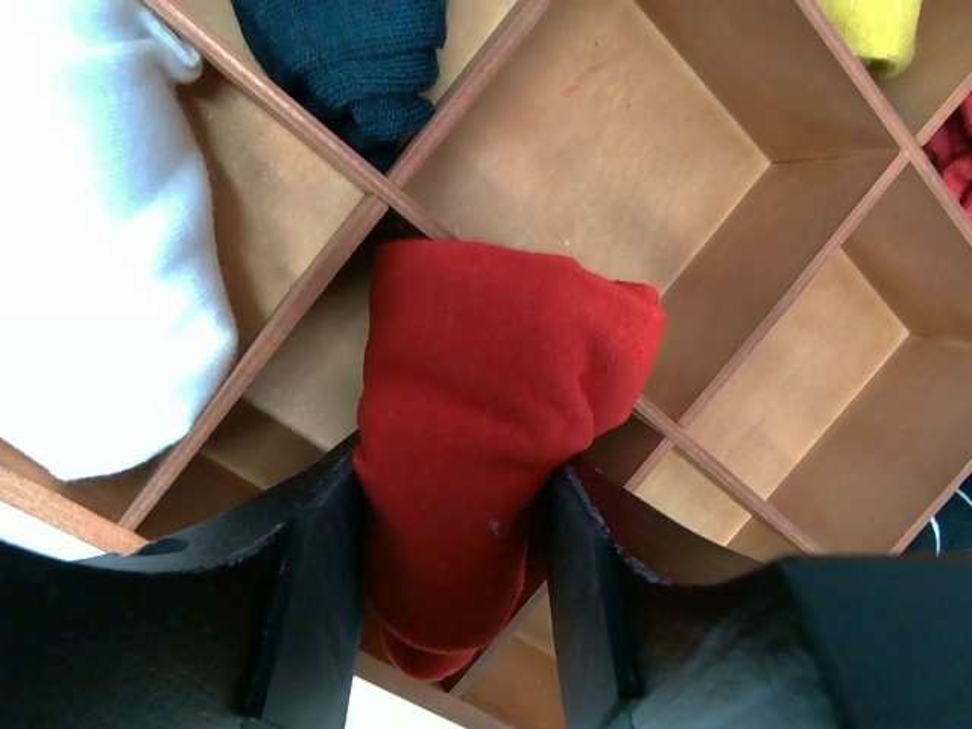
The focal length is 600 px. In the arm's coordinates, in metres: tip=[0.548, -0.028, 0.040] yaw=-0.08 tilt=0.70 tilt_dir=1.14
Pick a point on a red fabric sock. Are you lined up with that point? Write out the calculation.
Red fabric sock: pixel (508, 356)
Spot straight below the gripper: (460, 438)
Offset right in the image ≈ 0.000 m
Offset up in the image ≈ 0.029 m
Image right, in the arm's axes = (cos(yaw), sin(yaw)) = (cos(-0.08), sin(-0.08)) = (0.997, -0.080)
Image up, in the arm's axes = (-sin(yaw), cos(yaw)) = (0.080, 0.997)
Move = offset right * image right + offset up * image up = 0.000 * (0.997, -0.080) + 0.029 * (0.080, 0.997) = (0.002, 0.029) m
Goal = tip + move = (0.548, -0.028) + (0.002, 0.029) = (0.550, 0.001) m
Distance to move = sqrt(0.002^2 + 0.029^2) = 0.029 m
Lined up (within 0.02 m)? 0.029 >= 0.02, so no
